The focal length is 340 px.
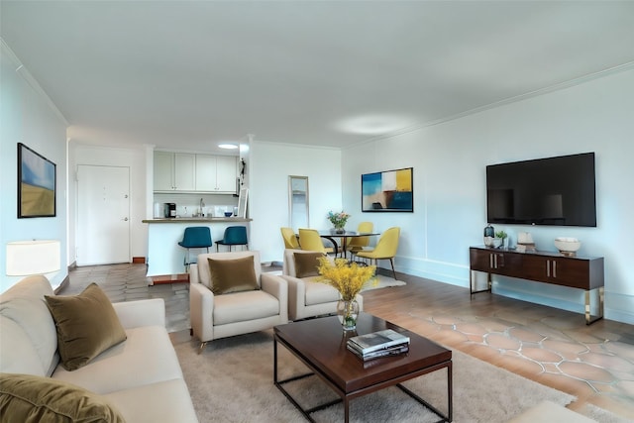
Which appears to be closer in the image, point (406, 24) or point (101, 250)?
point (406, 24)

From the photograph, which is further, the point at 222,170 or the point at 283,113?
the point at 222,170

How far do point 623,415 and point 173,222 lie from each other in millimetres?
5650

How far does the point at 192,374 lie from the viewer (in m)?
2.52

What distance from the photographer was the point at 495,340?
10.3 ft

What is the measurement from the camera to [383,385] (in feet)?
5.82

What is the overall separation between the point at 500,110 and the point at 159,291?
548 cm

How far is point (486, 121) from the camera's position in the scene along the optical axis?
4883 millimetres

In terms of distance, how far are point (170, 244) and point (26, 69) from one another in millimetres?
3089

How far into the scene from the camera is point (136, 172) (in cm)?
783

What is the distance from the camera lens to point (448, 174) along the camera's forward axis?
5.48 meters

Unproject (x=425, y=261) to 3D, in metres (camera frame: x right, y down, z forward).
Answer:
(1.86, 0.85, 5.87)

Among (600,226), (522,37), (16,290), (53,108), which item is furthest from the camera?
(53,108)

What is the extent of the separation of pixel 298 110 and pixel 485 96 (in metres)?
2.47

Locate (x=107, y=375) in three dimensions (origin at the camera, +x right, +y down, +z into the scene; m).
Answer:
(-1.02, 0.80, 1.67)

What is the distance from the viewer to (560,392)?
2.23 metres

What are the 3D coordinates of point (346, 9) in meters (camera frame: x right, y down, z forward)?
(0.21, -1.43, 2.44)

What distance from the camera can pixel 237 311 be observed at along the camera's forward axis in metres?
2.96

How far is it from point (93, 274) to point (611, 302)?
7.85 meters

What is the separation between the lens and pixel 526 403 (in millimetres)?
2117

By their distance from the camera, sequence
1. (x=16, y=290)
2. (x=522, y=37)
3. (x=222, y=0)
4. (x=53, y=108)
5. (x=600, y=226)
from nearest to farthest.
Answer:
(x=16, y=290) → (x=222, y=0) → (x=522, y=37) → (x=600, y=226) → (x=53, y=108)

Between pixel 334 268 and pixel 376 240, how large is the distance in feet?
16.2

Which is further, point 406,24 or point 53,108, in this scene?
point 53,108
